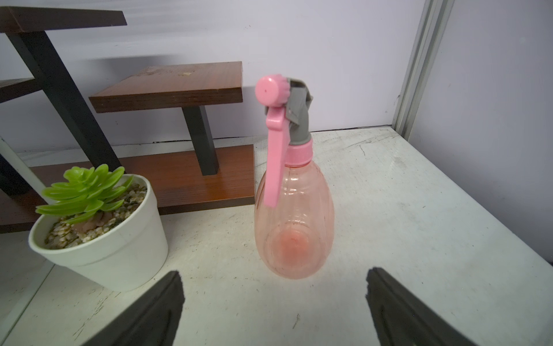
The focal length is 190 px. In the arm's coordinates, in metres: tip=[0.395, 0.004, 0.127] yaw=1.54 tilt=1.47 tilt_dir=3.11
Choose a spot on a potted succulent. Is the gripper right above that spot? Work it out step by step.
Potted succulent: pixel (101, 237)
Spot straight below the gripper: below the image
Gap right in the image ≈ -0.140 m
Gap up in the image ≈ 0.049 m
Image right, in the arm's axes = (cos(yaw), sin(yaw)) = (cos(1.54), sin(1.54)) = (0.031, 1.000)
Image up, in the arm's axes = (-sin(yaw), cos(yaw)) = (-1.000, 0.031)
Move = gap right * image right + gap up * image up = -0.140 * (0.031, 1.000) + 0.049 * (-1.000, 0.031) = (-0.053, -0.138) m
New position = tip + move = (0.395, 0.004) + (-0.053, -0.138) = (0.342, -0.134) m
Distance to move = sqrt((-0.053)^2 + (-0.138)^2) = 0.148 m
Lined up (within 0.02 m)? 0.148 >= 0.02, so no
